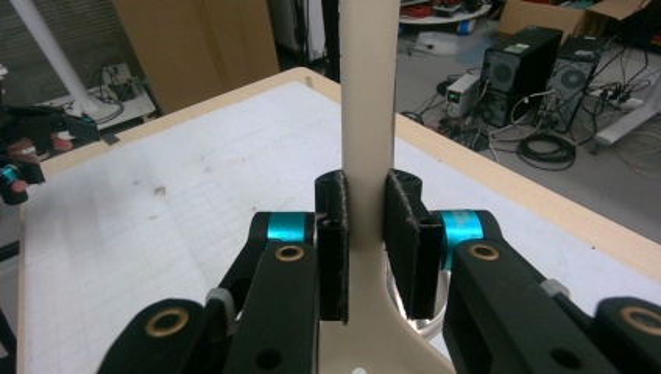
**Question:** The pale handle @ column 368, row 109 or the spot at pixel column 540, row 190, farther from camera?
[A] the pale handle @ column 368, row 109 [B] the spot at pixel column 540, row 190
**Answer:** [B] the spot at pixel column 540, row 190

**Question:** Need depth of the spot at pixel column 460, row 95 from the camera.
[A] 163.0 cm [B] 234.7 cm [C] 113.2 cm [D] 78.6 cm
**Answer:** [A] 163.0 cm

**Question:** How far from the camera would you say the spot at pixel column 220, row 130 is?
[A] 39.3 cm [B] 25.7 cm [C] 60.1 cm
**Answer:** [C] 60.1 cm

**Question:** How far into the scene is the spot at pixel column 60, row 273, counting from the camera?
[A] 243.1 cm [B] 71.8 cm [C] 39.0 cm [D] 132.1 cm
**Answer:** [C] 39.0 cm

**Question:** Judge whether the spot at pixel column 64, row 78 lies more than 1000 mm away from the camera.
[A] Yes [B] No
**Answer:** [A] Yes

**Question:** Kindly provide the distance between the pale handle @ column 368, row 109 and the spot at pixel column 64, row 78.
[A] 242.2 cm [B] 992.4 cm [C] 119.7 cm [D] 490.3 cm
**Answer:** [A] 242.2 cm

